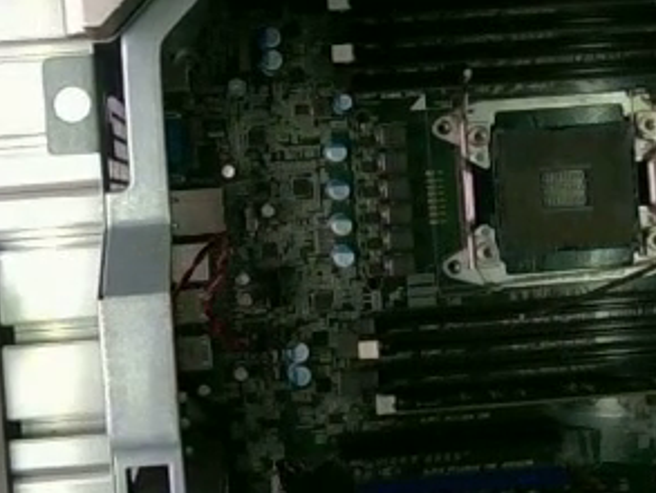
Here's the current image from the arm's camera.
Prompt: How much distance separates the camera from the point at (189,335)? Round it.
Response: About 34cm from the camera.

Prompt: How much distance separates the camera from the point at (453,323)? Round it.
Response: About 36cm from the camera.

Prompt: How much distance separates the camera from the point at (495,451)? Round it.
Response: About 37cm from the camera.

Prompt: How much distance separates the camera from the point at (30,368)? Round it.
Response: About 37cm from the camera.

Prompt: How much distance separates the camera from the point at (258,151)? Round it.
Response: About 35cm from the camera.

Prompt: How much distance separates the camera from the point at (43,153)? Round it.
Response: About 36cm from the camera.

